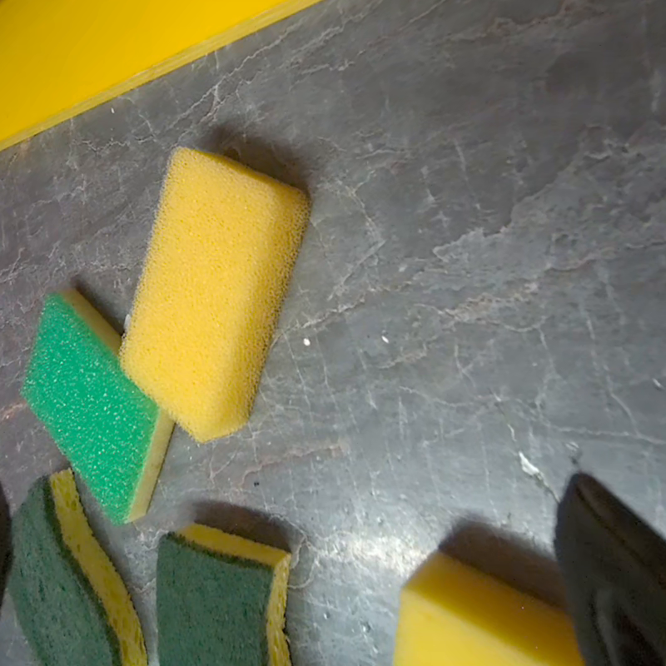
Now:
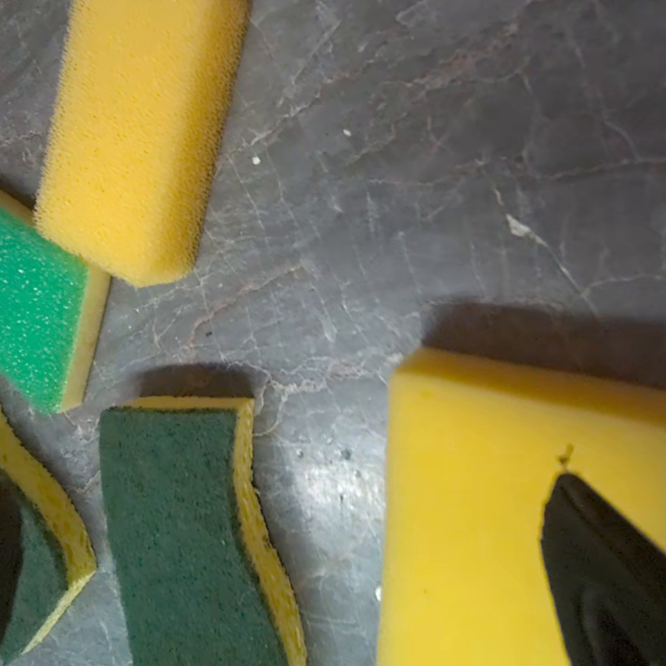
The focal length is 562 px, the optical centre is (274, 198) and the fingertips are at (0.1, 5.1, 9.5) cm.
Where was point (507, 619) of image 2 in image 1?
out of view
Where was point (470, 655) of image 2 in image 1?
out of view
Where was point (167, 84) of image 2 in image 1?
[235, 274]
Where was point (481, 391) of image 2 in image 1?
[479, 631]
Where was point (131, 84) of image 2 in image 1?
[205, 266]
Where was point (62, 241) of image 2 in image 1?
[140, 382]
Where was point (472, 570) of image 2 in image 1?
out of view
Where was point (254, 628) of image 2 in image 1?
out of view
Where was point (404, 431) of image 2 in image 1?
[408, 644]
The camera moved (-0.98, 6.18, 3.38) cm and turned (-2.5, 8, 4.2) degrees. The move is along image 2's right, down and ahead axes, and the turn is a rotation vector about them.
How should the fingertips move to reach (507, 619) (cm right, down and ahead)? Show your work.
In image 1: out of view, so can't triangulate
Depth ≈ 14.2 cm
Right of the camera ≈ 5.9 cm
Down from the camera ≈ 10.0 cm
Offset = (right, down, depth) - fingertips = (5.9, 10.0, 14.2) - (0.1, 5.1, 9.5) = (5.8, 4.9, 4.7) cm
Between the fingers? no
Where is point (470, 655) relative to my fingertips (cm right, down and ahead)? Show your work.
In image 1: out of view, so can't triangulate
Depth ≈ 14.7 cm
Right of the camera ≈ 5.2 cm
Down from the camera ≈ 11.2 cm
Offset = (right, down, depth) - fingertips = (5.2, 11.2, 14.7) - (0.1, 5.1, 9.5) = (5.1, 6.1, 5.2) cm
Between the fingers? no
